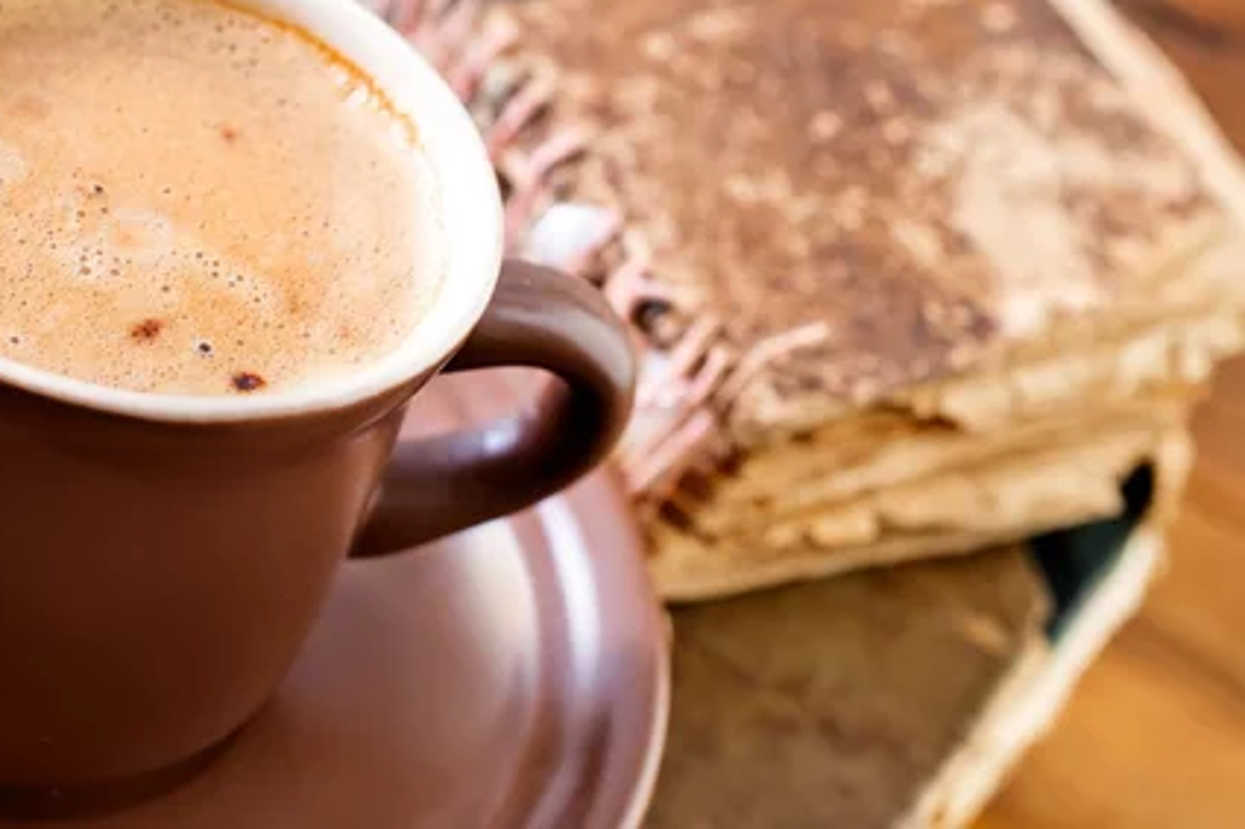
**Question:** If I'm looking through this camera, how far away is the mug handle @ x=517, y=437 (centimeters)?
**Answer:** 33.6 cm

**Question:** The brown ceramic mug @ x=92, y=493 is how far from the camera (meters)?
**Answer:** 0.291 m

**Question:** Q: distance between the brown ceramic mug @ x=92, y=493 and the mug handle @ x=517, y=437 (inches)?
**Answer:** 2.4 in

